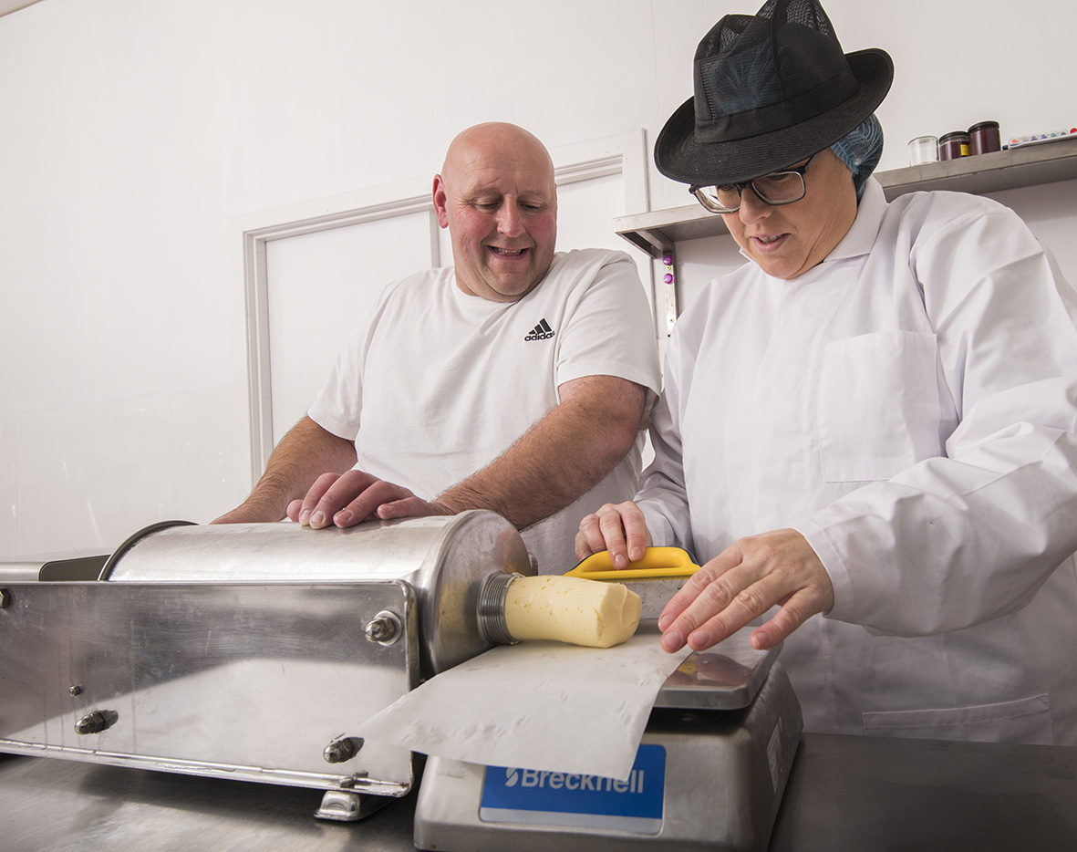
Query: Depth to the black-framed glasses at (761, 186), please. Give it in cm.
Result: 117.3 cm
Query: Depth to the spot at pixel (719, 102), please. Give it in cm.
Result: 115.5 cm
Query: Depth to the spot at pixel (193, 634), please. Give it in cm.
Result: 92.9 cm
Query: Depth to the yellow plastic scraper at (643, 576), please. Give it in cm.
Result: 107.9 cm
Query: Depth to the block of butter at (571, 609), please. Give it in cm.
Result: 90.2 cm
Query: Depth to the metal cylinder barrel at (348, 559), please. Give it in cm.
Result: 94.0 cm
